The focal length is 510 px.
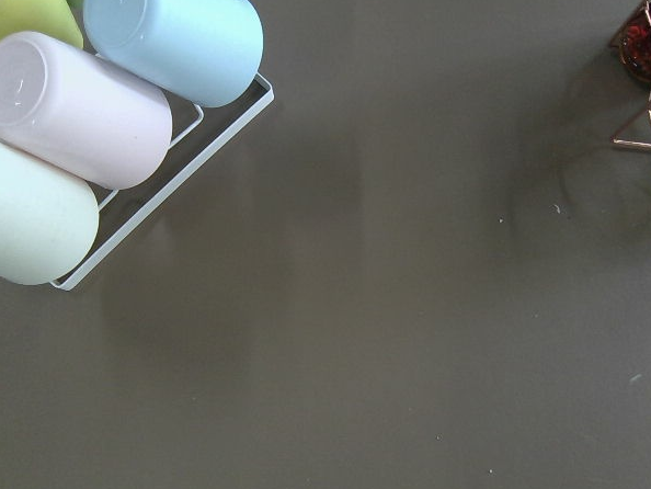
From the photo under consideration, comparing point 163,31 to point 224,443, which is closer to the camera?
point 163,31

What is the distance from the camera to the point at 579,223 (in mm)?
398

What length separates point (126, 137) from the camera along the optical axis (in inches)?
11.62

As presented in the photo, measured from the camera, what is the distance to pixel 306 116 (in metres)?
0.423

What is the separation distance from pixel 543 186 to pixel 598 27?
15.8 centimetres

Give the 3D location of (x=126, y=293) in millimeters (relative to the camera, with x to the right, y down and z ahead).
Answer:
(-152, 37, 391)

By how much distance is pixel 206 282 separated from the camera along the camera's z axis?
0.391 metres

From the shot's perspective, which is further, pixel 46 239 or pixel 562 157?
pixel 562 157

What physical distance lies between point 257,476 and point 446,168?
273 millimetres

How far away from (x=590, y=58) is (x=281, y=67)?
0.263 metres

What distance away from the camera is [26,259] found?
0.933 feet

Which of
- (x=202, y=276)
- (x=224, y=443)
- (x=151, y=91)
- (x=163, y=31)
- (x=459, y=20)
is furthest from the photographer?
(x=459, y=20)

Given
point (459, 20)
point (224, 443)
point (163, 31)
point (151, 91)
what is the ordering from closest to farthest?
point (163, 31), point (151, 91), point (224, 443), point (459, 20)

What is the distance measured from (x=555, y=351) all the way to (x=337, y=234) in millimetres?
184

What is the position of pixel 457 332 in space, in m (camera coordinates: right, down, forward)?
(0.099, 0.066, 0.379)

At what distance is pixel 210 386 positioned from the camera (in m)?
0.372

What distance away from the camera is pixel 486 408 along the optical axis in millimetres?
365

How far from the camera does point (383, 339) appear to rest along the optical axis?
379mm

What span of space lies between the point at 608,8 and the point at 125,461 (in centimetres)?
53.7

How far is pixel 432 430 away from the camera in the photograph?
0.362 meters

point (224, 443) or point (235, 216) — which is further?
point (235, 216)

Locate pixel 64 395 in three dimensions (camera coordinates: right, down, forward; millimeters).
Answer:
(-191, 110, 372)

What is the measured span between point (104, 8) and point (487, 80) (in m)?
0.296
